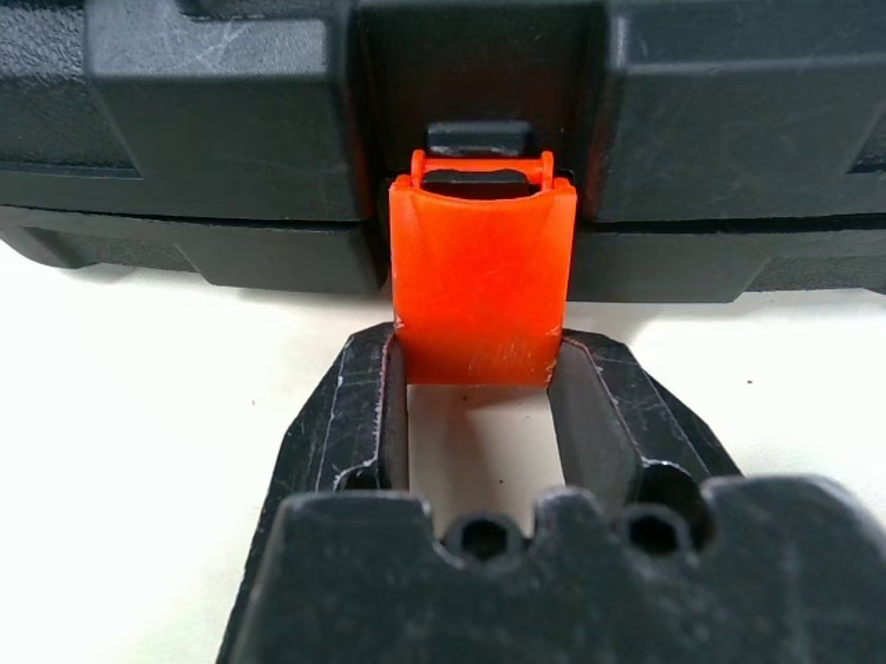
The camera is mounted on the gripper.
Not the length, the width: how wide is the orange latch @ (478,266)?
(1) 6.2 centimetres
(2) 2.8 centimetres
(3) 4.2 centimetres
(2)
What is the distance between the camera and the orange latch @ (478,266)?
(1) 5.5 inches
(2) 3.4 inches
(2)
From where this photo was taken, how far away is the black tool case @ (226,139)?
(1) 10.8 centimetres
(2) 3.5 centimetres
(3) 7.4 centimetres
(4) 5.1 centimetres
(3)
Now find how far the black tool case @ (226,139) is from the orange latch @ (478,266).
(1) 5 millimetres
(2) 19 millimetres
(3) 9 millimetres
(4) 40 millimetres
(4)
